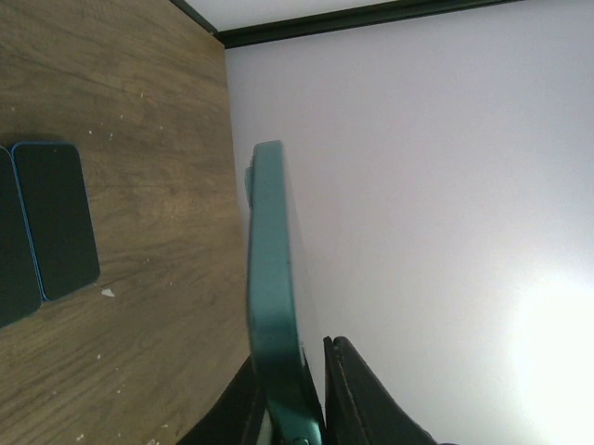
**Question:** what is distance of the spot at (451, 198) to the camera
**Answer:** approx. 0.760 metres

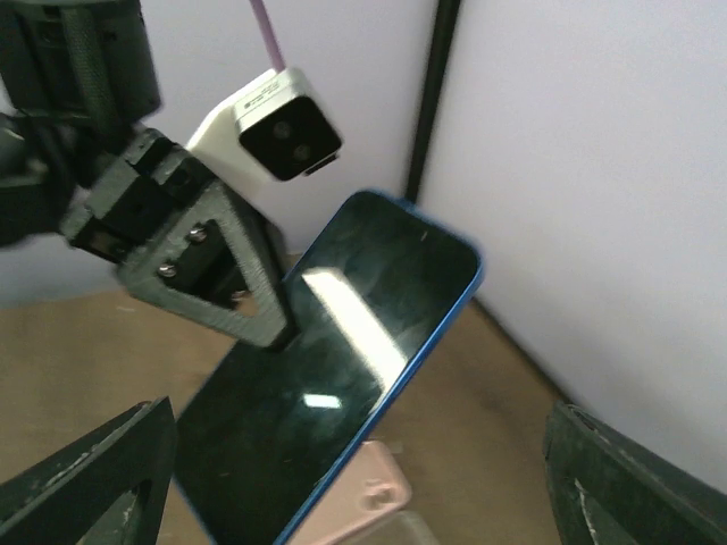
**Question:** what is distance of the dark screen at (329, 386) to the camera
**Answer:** approx. 0.156 metres

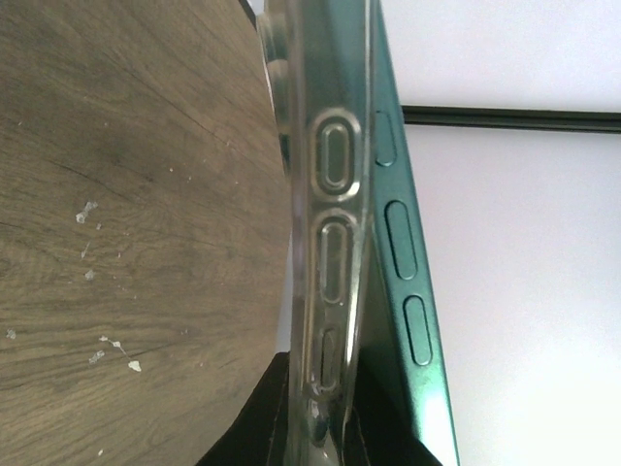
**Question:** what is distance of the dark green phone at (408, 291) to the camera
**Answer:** approx. 0.071 metres

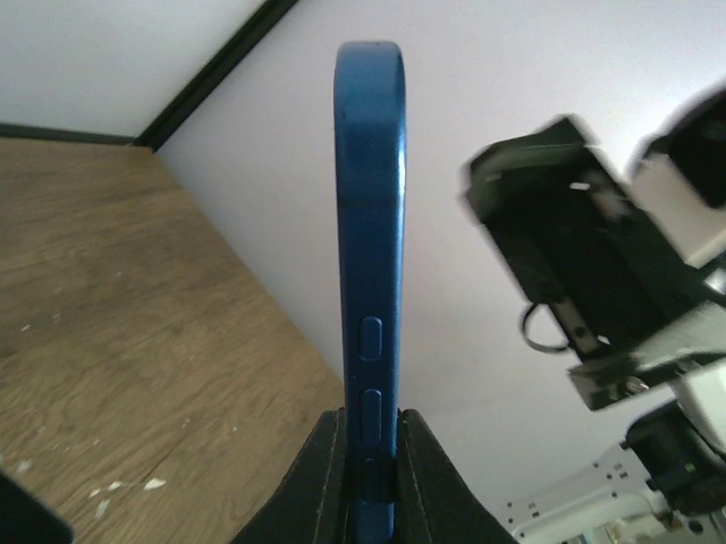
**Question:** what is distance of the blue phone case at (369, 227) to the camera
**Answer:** approx. 0.049 metres

